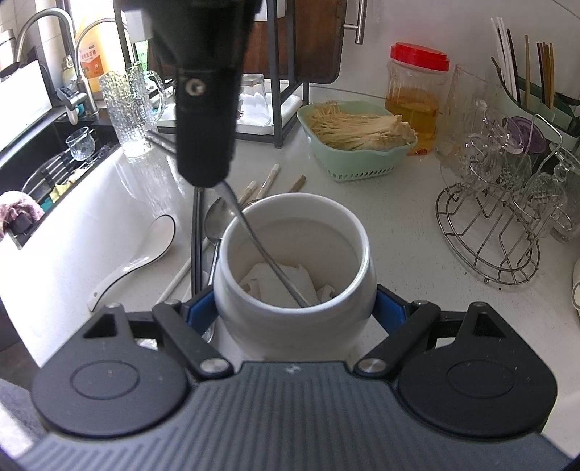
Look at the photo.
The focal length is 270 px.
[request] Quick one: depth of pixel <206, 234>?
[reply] Roughly 26.6 centimetres.
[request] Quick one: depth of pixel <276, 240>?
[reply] Roughly 13.5 centimetres.
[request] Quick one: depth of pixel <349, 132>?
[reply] Roughly 30.2 centimetres.
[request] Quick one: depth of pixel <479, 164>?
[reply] Roughly 24.3 centimetres.
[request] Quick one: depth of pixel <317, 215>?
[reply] Roughly 12.6 centimetres.
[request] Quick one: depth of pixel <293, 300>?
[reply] Roughly 13.1 centimetres.
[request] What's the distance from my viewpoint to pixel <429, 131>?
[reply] 35.7 centimetres from the camera.
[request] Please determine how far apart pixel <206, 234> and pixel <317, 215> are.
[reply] About 17.3 centimetres.
